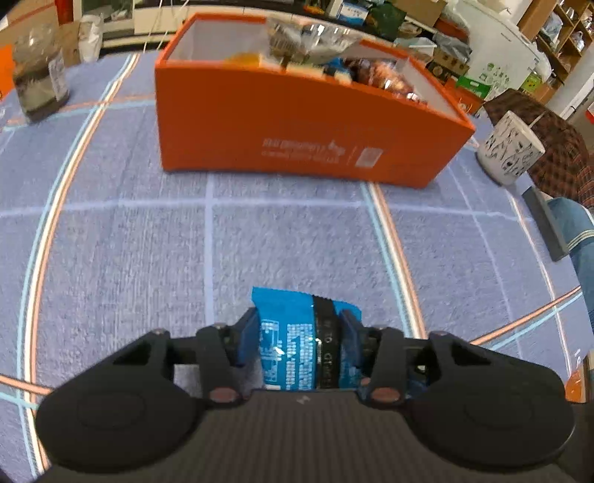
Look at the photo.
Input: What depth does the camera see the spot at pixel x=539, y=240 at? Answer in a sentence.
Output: The depth is 35.6 centimetres.
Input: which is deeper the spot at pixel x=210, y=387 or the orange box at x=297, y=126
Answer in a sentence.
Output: The orange box at x=297, y=126 lies farther out.
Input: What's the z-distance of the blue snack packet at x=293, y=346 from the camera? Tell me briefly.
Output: 13.3 centimetres or so.
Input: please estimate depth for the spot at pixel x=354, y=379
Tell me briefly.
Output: About 14.0 centimetres.
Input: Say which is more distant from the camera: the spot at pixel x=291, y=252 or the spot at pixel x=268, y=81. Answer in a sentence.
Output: The spot at pixel x=291, y=252 is the farther one.
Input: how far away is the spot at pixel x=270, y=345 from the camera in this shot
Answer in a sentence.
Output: The depth is 13.3 centimetres.
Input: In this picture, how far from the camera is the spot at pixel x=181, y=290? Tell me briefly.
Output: About 17.2 centimetres from the camera.
